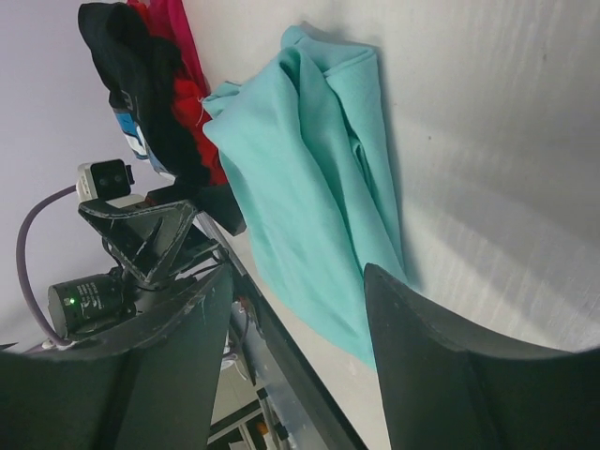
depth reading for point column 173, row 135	431 millimetres
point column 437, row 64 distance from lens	131 millimetres
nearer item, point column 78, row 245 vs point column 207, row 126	point column 207, row 126
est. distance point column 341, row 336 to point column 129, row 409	209 millimetres
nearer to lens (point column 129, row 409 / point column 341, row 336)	point column 129, row 409
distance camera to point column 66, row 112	694 millimetres
